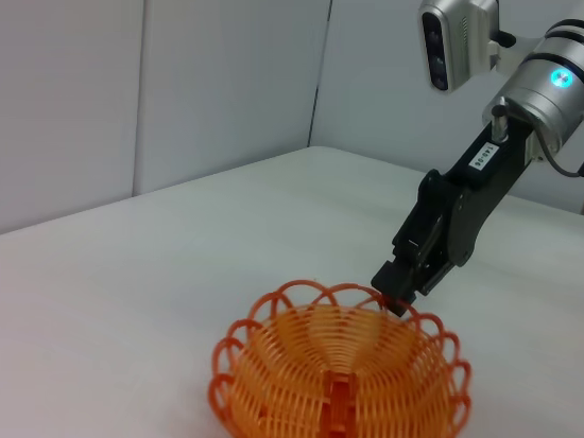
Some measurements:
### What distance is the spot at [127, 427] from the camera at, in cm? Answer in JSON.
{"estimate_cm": 32.1}

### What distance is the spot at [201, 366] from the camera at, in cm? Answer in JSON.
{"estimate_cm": 37.9}

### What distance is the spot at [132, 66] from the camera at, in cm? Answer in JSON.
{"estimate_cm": 58.3}

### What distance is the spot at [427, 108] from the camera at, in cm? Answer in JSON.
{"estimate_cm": 86.0}

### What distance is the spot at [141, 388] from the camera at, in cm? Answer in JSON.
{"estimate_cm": 35.3}

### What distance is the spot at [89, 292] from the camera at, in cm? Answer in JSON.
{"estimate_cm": 44.2}

